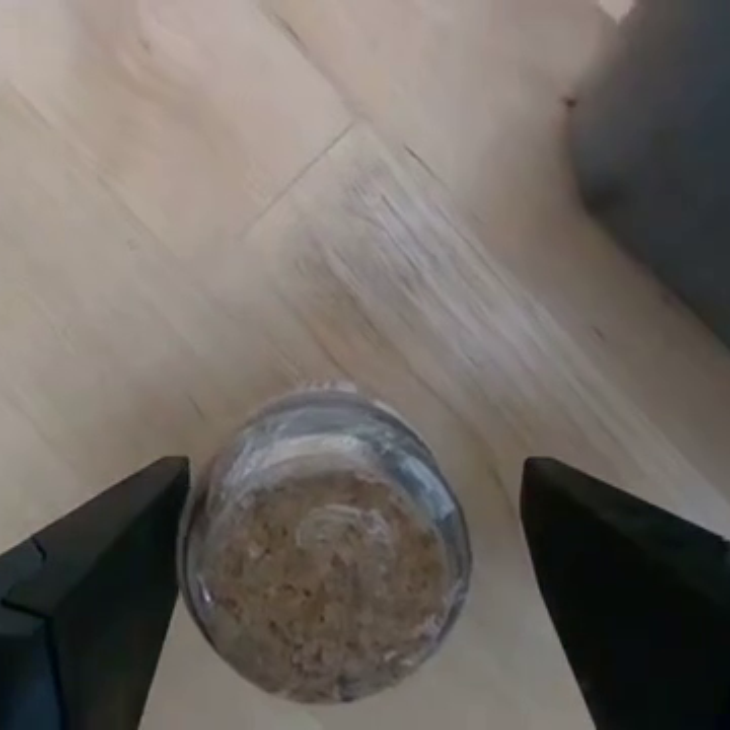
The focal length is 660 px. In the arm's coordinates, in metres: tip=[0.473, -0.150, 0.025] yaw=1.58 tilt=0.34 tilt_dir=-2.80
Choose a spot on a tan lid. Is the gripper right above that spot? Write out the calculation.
Tan lid: pixel (325, 548)
Where the gripper would land: (357, 476)
Offset right in the image ≈ -0.004 m
Offset up in the image ≈ -0.004 m
Image right, in the arm's axes = (cos(yaw), sin(yaw)) = (cos(1.58), sin(1.58)) = (-0.009, 1.000)
Image up, in the arm's axes = (-sin(yaw), cos(yaw)) = (-1.000, -0.009)
Move = offset right · image right + offset up · image up = -0.004 · (-0.009, 1.000) + (-0.004) · (-1.000, -0.009) = (0.004, -0.004) m
Target = tip + move = (0.473, -0.150) + (0.004, -0.004) = (0.477, -0.154) m
Distance to move = √(0.004² + (-0.004)²) = 0.006 m
Lined up (within 0.02 m)? 0.006 < 0.02, so yes
